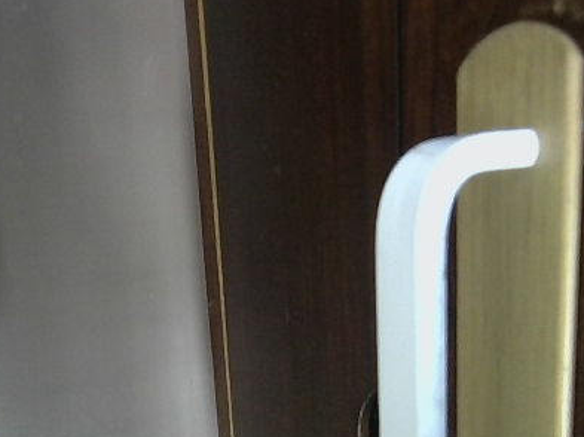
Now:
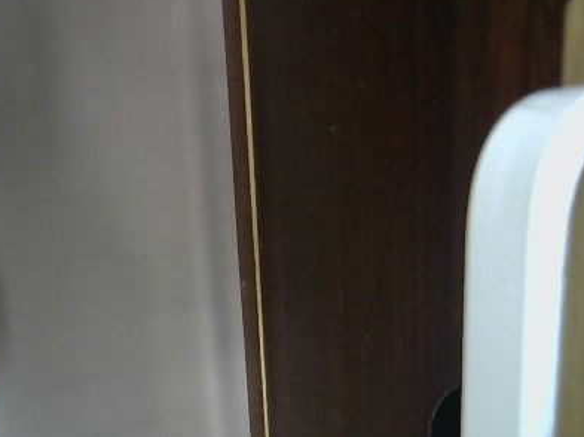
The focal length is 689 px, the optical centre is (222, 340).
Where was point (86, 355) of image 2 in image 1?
[68, 367]
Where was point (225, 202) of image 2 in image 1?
[193, 232]
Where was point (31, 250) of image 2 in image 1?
[19, 273]
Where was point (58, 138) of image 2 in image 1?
[43, 177]
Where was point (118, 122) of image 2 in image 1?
[96, 162]
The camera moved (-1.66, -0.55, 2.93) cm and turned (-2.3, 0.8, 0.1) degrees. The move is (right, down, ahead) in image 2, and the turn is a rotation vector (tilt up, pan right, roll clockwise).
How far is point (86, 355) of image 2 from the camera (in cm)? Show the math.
Match in image 1: (68, 367)
Lens distortion: small
Corrected for the turn = (68, 367) rotated by (2.3, -0.8, -0.1) degrees = (58, 340)
Disparity in x = 58 − 86 = -28 px
Pixels from centre = 58 − 222 = -164 px
Depth = (focal length × move right − pixels from centre × move ahead) ÷ disparity = (689 × (-1.66) − (-164) × 2.93) ÷ (-28) = (-1143.74 − (-480.52)) ÷ (-28) = -663.22 ÷ (-28) = 23.7 cm
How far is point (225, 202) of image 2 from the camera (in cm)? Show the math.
Match in image 1: (193, 232)
Lens distortion: small
Corrected for the turn = (193, 232) rotated by (2.3, -0.8, -0.1) degrees = (183, 203)
Disparity in x = 183 − 225 = -42 px
Pixels from centre = 183 − 222 = -39 px
Depth = (focal length × move right − pixels from centre × move ahead) ÷ disparity = (689 × (-1.66) − (-39) × 2.93) ÷ (-42) = (-1143.74 − (-114.27)) ÷ (-42) = -1029.47 ÷ (-42) = 24.5 cm
